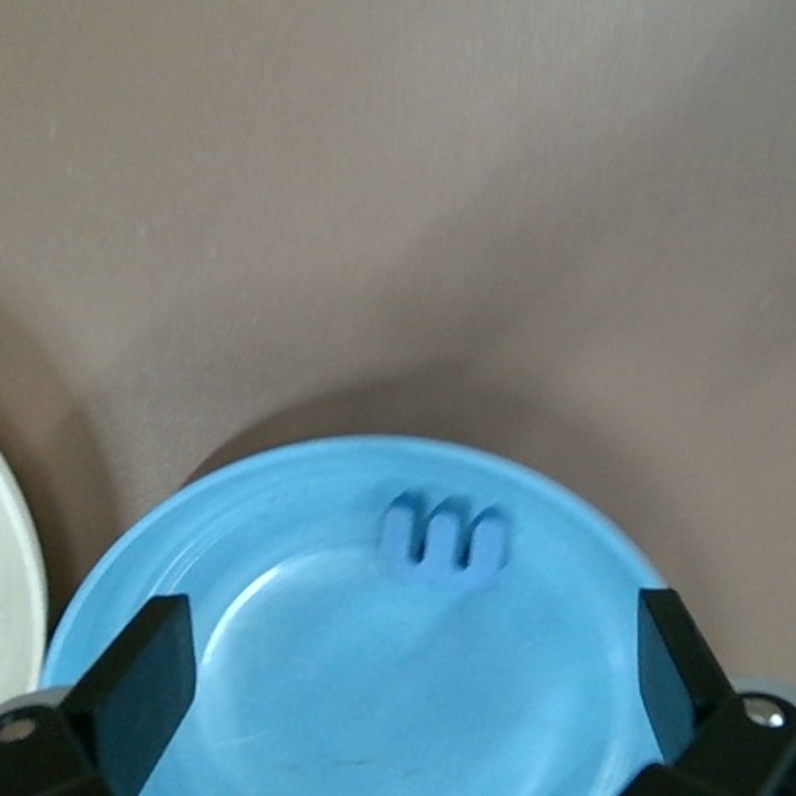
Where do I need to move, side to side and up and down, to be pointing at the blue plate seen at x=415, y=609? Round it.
left by 0 centimeters, down by 4 centimeters

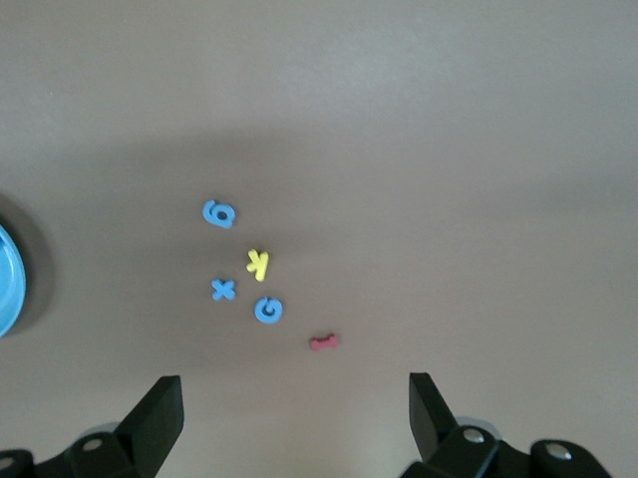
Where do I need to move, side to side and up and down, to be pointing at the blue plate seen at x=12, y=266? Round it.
left by 33 centimeters, up by 0 centimeters

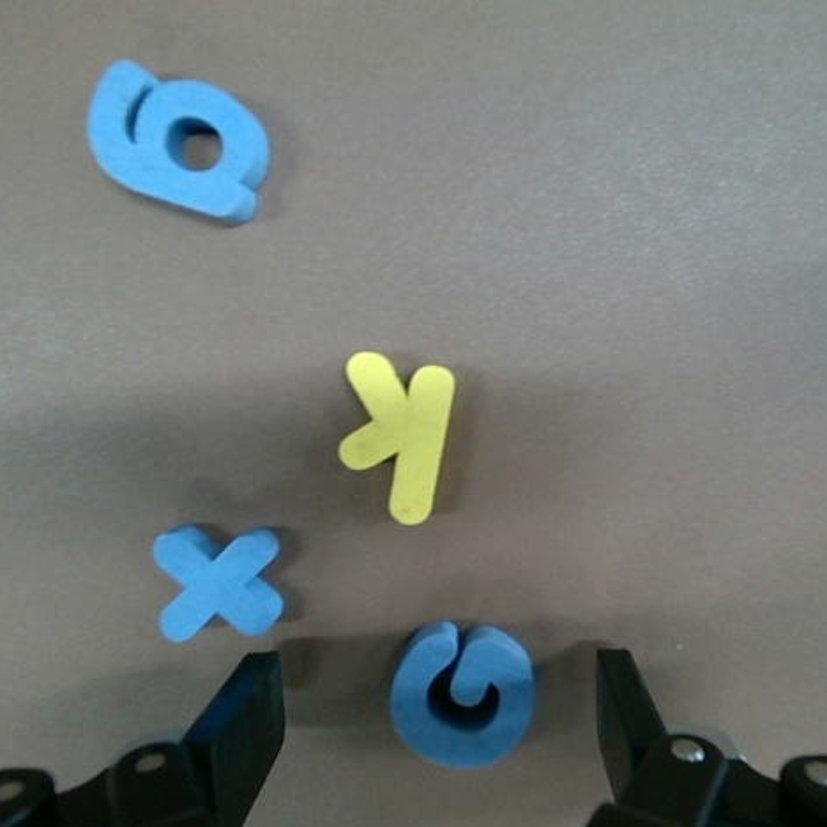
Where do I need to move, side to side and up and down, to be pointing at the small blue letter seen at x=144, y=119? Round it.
left by 6 centimeters, up by 12 centimeters

